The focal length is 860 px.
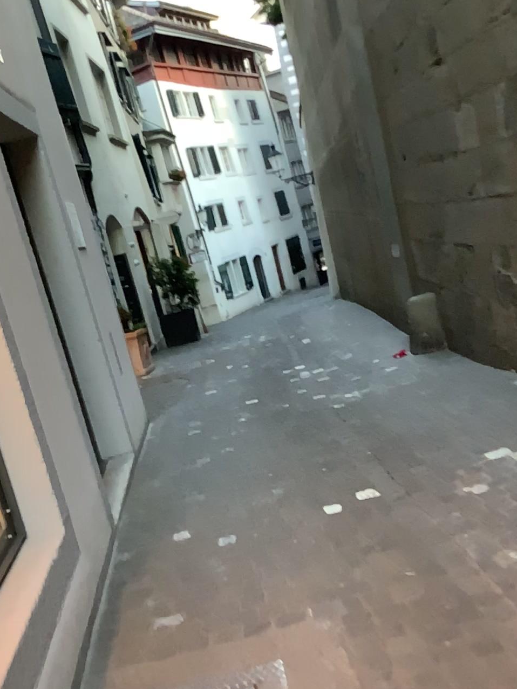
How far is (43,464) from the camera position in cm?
319

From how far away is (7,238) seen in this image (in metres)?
3.41

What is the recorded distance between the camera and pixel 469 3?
15.9 ft

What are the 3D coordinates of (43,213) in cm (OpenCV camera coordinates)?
(-115, -70, 459)

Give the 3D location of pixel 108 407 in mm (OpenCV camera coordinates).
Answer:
(-867, 368, 4937)

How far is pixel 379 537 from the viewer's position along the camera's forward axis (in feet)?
11.0

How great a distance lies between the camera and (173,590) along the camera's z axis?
3.25 m

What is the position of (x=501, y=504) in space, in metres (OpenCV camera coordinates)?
(0.95, 0.63, 3.38)

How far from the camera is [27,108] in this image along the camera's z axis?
4781mm

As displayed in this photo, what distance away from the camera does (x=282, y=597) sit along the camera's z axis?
2.99 meters

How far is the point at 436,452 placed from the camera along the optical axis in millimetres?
4216

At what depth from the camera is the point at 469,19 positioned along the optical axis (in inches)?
192
